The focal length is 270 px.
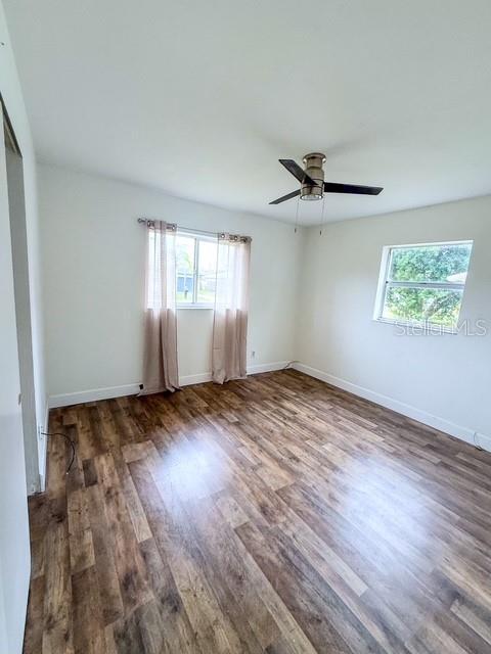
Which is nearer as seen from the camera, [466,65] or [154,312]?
[466,65]

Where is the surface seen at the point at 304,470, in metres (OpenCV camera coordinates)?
(0.48, 1.17, 2.19)

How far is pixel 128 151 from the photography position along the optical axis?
2.18 metres

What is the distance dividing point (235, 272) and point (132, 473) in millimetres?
2705

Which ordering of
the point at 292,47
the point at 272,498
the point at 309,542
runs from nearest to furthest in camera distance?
the point at 292,47 → the point at 309,542 → the point at 272,498

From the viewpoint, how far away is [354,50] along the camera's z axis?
1.13 m

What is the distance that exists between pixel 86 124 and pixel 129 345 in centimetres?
217

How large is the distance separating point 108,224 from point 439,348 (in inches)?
153

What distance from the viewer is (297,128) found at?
5.58 feet

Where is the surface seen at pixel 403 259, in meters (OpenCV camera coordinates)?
(1.98, -0.85, 3.38)

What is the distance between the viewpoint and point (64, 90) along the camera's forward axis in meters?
1.50

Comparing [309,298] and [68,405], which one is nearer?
[68,405]

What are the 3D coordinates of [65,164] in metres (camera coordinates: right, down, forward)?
(-1.68, -1.53, 2.53)

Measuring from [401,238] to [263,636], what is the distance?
368cm

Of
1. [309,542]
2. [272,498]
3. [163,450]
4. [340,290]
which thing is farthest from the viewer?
[340,290]

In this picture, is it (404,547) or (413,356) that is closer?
(404,547)

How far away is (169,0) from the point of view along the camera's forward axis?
98 cm

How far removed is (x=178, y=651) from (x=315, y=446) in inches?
68.5

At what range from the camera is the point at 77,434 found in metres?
2.47

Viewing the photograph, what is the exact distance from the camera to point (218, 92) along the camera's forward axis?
1.44 m

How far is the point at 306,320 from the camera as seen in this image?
15.1ft

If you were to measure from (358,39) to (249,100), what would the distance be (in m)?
0.60

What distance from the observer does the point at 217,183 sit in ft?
8.96
